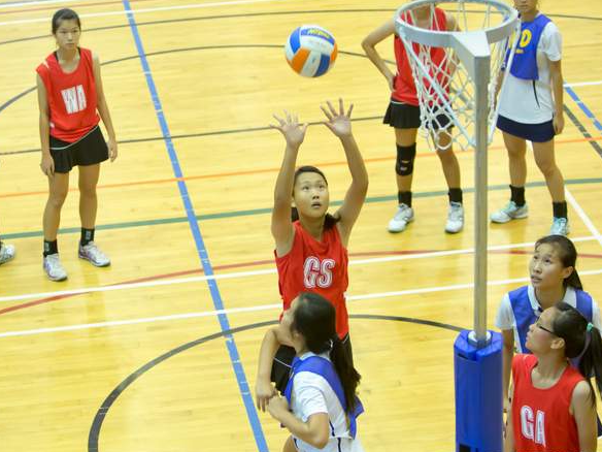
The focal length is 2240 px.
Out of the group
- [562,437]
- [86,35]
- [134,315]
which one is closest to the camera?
[562,437]

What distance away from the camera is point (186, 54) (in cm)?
2339

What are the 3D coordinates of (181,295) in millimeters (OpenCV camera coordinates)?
(-829, 485, 15572)

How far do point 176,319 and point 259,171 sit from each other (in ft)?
12.7

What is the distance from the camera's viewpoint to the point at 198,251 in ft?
54.5

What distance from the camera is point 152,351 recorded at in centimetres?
1438

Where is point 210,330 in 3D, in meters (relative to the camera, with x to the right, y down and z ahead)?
(-0.59, 0.69, 14.75)

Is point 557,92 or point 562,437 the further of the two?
point 557,92

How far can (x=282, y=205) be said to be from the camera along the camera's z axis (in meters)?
9.91

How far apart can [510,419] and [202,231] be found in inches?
312

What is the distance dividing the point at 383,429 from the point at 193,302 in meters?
3.05

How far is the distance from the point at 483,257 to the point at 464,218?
355 inches

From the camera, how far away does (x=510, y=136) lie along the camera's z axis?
1648 centimetres

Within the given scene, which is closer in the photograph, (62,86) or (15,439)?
(15,439)

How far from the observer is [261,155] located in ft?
63.2

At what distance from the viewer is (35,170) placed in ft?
62.7

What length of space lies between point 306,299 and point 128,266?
25.3ft

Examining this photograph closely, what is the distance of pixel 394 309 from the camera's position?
49.3 ft

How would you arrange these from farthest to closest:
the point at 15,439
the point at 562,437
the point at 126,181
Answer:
the point at 126,181, the point at 15,439, the point at 562,437

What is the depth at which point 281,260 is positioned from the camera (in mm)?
10422

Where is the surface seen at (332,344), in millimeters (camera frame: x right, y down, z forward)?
(126, 474, 8980)

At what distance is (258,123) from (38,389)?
7.06 meters
